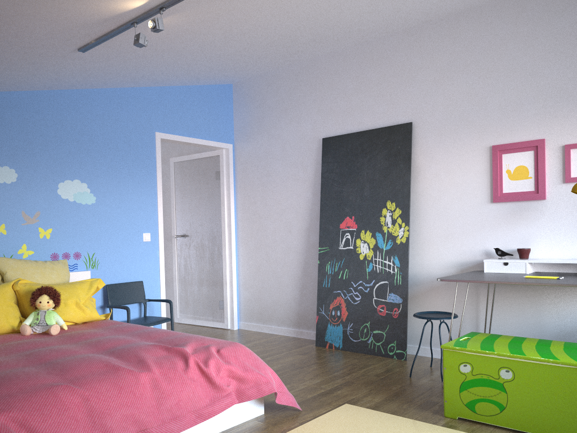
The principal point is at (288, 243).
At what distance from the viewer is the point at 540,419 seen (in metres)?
2.54

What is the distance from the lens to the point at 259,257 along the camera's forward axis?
5551 mm

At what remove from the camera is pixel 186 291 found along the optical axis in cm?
617

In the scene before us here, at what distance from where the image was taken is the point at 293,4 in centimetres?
294

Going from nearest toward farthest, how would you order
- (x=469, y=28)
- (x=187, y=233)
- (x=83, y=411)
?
(x=83, y=411) < (x=469, y=28) < (x=187, y=233)

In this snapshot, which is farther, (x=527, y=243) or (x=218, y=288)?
(x=218, y=288)

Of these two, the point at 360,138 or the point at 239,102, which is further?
the point at 239,102

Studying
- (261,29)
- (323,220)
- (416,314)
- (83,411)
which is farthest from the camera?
(323,220)

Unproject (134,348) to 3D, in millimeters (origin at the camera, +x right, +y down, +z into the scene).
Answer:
(-849, 573, 2747)

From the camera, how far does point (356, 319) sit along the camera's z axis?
177 inches

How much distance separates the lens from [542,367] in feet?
8.28

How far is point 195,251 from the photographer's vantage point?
19.9 ft

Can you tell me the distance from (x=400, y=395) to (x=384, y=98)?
2.59 meters

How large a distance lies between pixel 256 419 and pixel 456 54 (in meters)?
3.19

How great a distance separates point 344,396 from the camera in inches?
129

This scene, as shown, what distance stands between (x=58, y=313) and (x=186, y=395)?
58.3 inches

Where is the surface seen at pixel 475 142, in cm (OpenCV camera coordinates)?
(149, -80, 396)

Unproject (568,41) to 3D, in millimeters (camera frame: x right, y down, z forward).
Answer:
(1969, -1424, 3511)

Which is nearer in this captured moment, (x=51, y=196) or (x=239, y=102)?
(x=51, y=196)

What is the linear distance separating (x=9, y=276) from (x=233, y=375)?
1.99m

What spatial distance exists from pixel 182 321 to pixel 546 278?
4.31 m

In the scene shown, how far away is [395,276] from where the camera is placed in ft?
14.0

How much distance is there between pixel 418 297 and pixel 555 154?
1.54 m
